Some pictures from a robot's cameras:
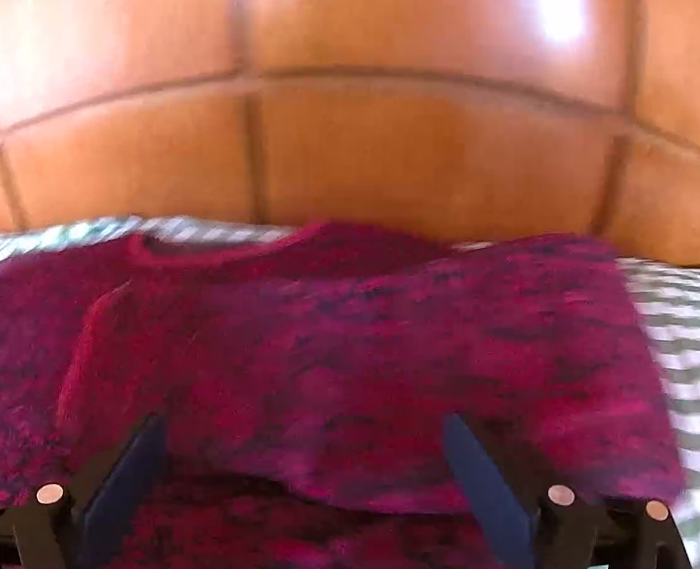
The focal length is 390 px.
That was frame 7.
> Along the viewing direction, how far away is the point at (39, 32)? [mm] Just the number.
265
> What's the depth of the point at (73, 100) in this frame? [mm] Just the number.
317
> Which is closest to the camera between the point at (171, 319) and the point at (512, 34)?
point at (171, 319)
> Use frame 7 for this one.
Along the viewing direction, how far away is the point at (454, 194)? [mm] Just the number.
389
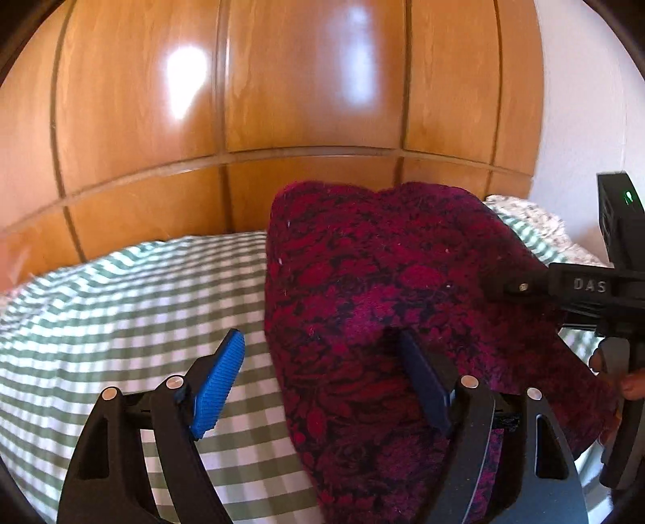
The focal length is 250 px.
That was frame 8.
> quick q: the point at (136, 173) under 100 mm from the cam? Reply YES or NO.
NO
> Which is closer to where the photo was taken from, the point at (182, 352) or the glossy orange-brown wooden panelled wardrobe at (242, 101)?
point at (182, 352)
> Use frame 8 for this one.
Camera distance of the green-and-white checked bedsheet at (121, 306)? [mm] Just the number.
233
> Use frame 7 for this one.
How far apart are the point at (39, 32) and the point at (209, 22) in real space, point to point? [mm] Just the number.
226
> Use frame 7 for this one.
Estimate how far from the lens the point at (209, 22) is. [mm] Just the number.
291
